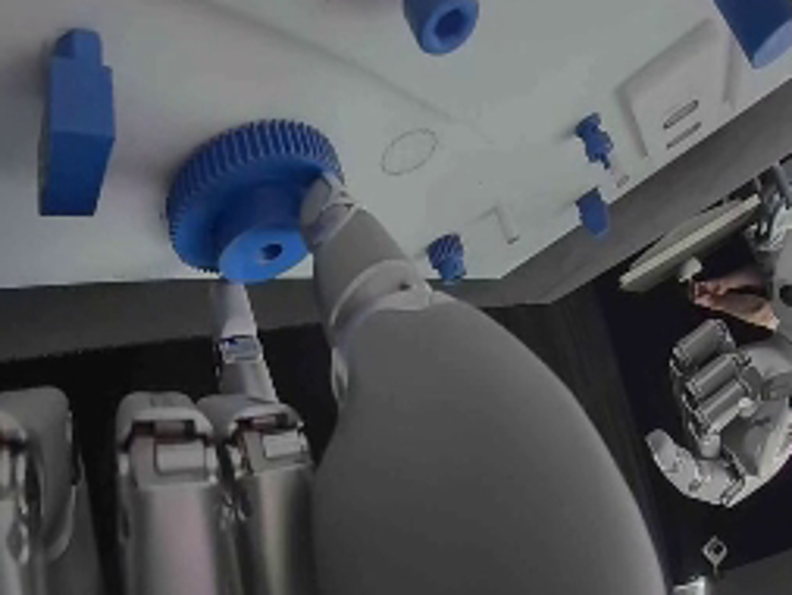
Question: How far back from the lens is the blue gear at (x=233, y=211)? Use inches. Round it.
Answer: approximately 5 inches

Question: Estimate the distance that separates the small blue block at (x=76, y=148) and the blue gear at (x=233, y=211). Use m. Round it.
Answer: approximately 0.06 meters

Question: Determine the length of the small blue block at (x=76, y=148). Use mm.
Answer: approximately 31 millimeters

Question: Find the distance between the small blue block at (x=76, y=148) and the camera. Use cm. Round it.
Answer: approximately 6 centimeters

